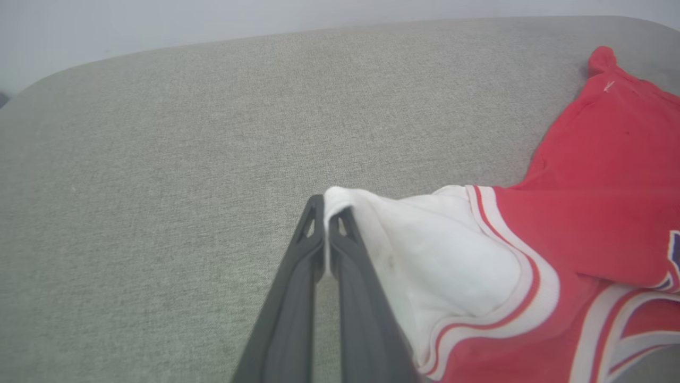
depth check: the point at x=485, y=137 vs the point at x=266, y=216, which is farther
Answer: the point at x=485, y=137
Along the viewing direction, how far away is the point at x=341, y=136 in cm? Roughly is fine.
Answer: 22 cm
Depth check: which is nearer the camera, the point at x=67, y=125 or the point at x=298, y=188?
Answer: the point at x=298, y=188
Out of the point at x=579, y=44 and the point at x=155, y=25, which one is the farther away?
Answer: the point at x=155, y=25
